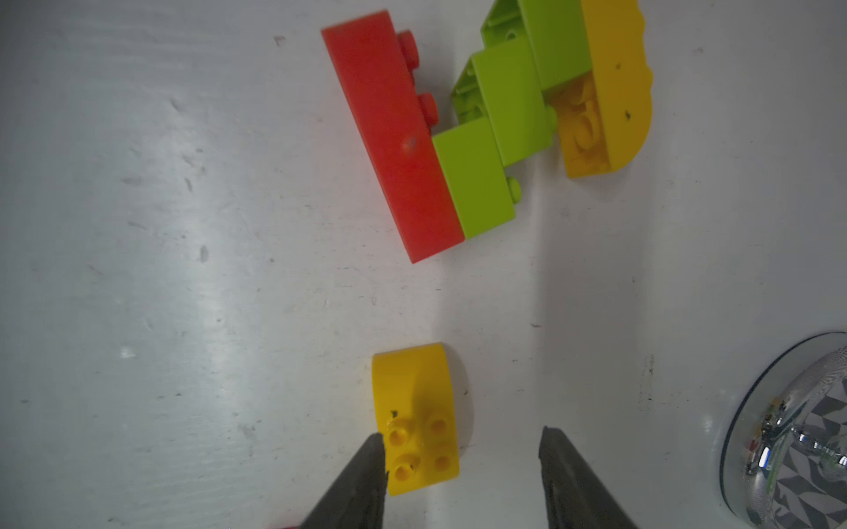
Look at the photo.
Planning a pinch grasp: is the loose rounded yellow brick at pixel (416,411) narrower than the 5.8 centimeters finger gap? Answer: yes
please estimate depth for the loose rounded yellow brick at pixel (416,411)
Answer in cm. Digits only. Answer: 12.3
